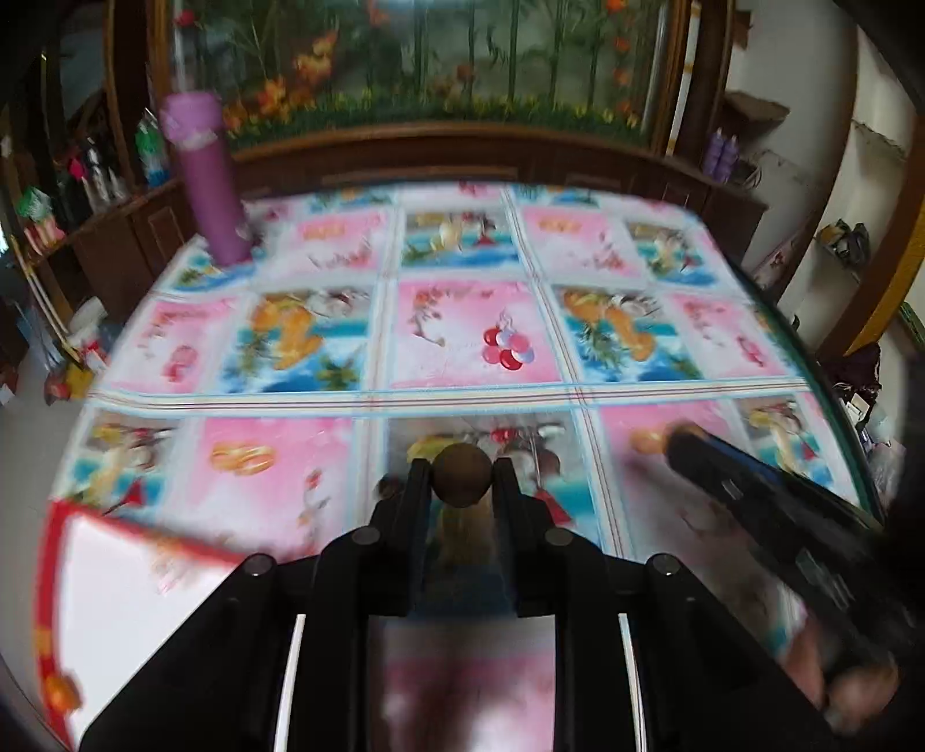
Input: With axes x right, y up, z backward, give the vector in metres that goes from the camera to the tall purple bottle.
Output: [-0.266, 0.215, -0.263]
